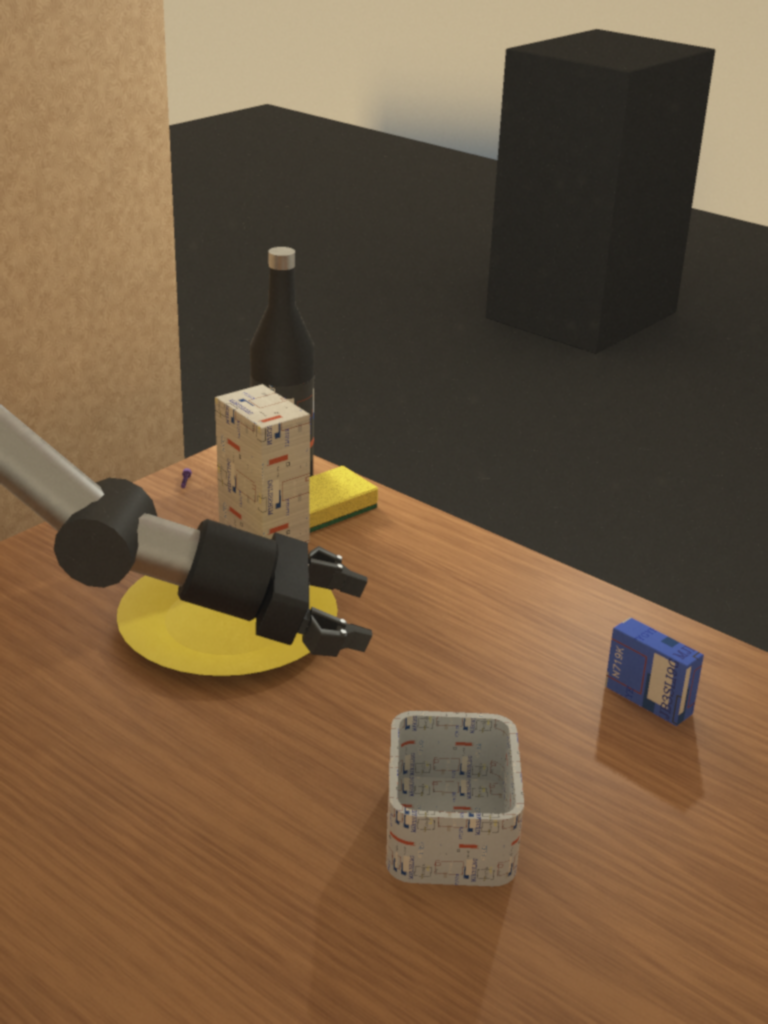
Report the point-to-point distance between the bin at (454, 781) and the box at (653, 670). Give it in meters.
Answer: 0.23
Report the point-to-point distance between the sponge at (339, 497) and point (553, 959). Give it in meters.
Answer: 0.69
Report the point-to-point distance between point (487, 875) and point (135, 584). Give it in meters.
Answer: 0.54
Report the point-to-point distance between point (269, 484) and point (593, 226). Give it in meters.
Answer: 3.04
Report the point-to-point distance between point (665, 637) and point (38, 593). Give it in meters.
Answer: 0.66
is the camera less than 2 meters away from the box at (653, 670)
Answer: yes
